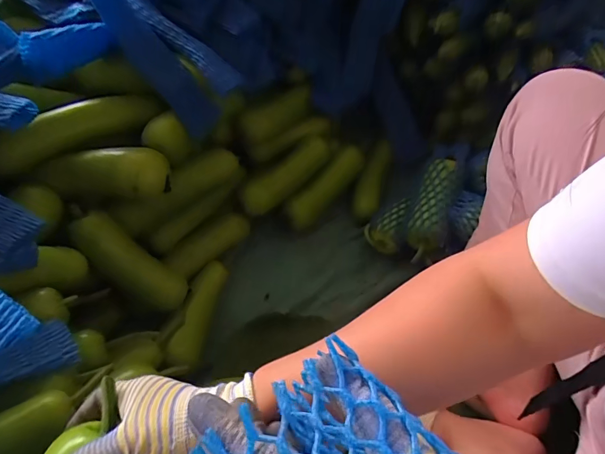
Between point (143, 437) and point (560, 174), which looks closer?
point (143, 437)

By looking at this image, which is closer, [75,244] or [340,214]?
[75,244]

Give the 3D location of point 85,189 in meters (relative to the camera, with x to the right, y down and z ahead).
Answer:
(-0.284, -0.049, 0.529)

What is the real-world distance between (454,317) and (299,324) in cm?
38.9

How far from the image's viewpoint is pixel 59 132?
1.736 ft

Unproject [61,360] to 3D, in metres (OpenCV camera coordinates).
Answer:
(-0.228, 0.127, 0.382)

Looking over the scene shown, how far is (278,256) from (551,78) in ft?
1.531

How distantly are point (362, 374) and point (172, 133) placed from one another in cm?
48.3

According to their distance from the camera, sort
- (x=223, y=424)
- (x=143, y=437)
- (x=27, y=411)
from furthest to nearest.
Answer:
1. (x=27, y=411)
2. (x=143, y=437)
3. (x=223, y=424)

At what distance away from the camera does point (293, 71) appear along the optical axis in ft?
2.359

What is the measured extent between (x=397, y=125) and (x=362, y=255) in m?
0.279

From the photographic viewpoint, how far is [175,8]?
1.965ft

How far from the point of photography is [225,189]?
2.155ft

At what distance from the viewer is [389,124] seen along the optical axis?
2.659 feet

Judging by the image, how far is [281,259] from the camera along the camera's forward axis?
70.7 centimetres

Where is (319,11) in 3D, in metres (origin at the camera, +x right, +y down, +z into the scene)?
(0.045, -0.584, 1.092)

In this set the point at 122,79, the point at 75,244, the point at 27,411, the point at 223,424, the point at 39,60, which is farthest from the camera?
the point at 122,79

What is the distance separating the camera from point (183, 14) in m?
0.597

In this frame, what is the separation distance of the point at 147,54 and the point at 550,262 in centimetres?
55.0

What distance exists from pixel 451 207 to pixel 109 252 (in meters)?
0.501

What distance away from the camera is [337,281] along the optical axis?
2.307 feet

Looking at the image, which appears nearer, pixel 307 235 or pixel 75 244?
pixel 75 244

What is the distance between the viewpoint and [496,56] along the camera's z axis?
0.715 metres
